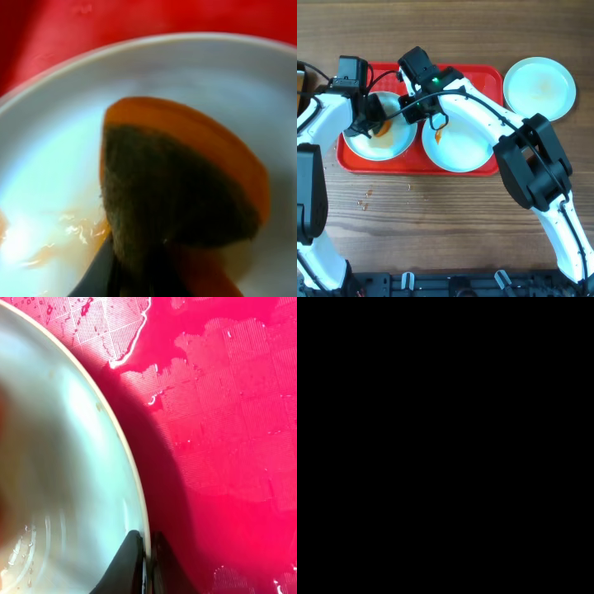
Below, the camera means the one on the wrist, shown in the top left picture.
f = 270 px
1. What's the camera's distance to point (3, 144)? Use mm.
87 millimetres
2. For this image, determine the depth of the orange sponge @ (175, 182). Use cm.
9.5 centimetres
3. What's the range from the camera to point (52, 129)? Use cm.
9.0 centimetres
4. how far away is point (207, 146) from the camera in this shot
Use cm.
10.2 centimetres
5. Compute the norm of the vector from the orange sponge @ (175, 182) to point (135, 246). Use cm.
2.7 centimetres
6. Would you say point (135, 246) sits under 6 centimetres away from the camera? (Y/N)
N
